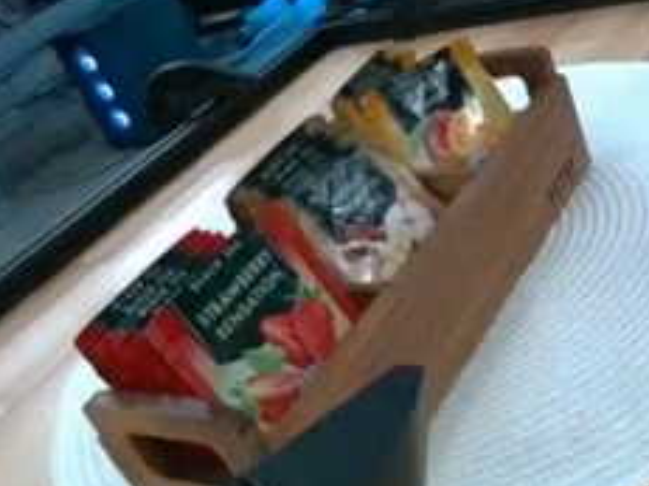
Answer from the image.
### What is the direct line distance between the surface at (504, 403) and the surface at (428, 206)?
I get 8.8 cm.

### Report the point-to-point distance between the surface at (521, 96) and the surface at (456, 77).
They're about 8.1 cm apart.

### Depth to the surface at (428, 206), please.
It's about 36.4 cm away.

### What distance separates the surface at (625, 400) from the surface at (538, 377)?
I get 3.7 cm.

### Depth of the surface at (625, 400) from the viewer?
That's 29.2 cm.

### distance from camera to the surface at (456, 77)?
The camera is 40.0 cm from the surface at (456, 77).

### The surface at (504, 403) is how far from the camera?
The depth is 31.8 cm.

